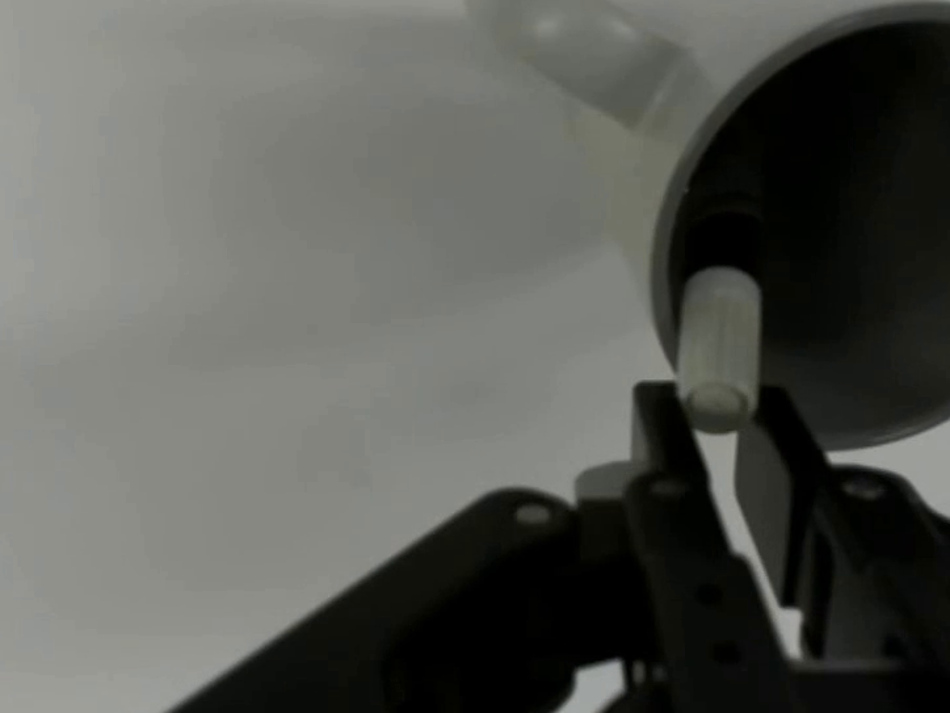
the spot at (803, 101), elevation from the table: 31mm
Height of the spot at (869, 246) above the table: 70mm
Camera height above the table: 270mm
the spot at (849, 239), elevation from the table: 62mm
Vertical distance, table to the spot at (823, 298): 73mm
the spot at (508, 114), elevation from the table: 0mm
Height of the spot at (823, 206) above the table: 47mm
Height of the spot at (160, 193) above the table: 0mm
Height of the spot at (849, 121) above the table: 46mm
